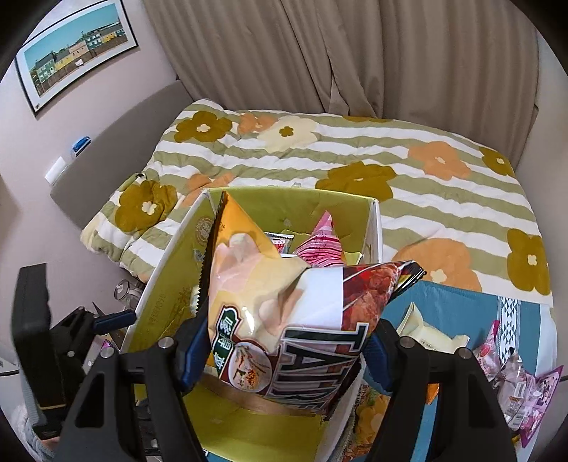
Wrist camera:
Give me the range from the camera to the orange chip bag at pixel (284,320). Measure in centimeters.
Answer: approximately 8.0 centimeters
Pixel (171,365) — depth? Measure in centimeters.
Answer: approximately 6.6 centimeters
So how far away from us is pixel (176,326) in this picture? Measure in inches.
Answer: approximately 10.8 inches
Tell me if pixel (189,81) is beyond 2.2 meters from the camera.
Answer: no
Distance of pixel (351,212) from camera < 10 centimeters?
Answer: no
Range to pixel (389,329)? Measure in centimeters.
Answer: approximately 8.5 centimeters
